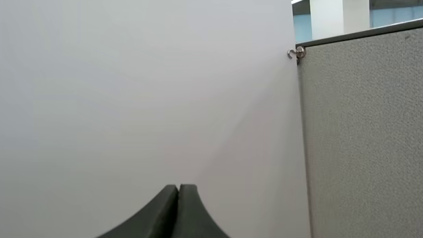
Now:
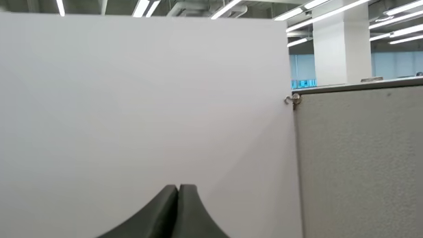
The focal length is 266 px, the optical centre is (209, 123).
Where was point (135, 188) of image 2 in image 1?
[133, 154]
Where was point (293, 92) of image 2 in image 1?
[297, 45]
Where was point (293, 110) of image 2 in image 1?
[297, 64]
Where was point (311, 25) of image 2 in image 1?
out of view
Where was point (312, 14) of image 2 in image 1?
out of view
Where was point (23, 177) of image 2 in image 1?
[10, 148]
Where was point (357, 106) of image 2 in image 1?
[369, 54]
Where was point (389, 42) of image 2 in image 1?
out of view
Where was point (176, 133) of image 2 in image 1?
[173, 93]
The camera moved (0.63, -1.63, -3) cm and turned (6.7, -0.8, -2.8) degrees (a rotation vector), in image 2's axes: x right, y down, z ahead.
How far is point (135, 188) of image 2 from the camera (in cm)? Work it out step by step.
In image 1: (133, 154)
Lens distortion: small
Without the rotation = (133, 154) rotated by (-6.7, 0.8, 2.8) degrees = (133, 182)
Parallax in y = 182 − 188 = -6 px, too small to triangulate
Depth ≈ 41.1 cm
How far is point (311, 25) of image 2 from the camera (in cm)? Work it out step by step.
In image 1: out of view, so can't triangulate
Depth ≈ 455.4 cm
